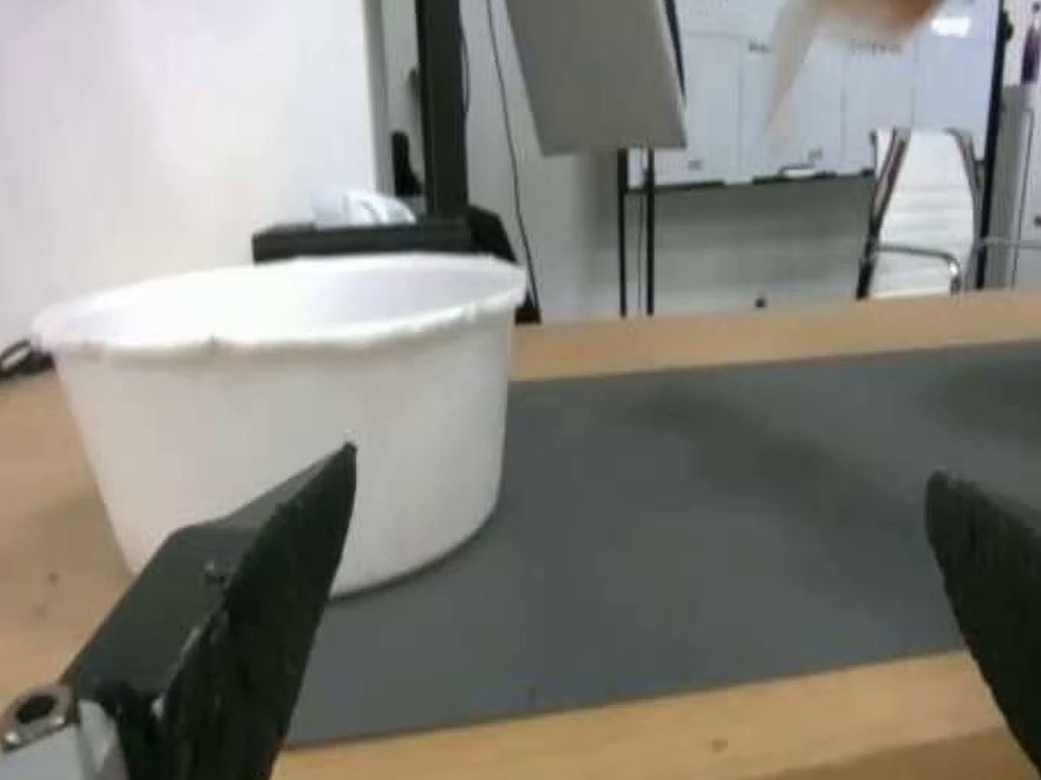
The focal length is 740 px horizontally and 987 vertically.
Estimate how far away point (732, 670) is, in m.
0.28
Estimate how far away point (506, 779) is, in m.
0.24
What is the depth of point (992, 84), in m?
3.10
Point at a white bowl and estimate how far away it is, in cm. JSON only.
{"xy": [216, 381], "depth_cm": 27.6}
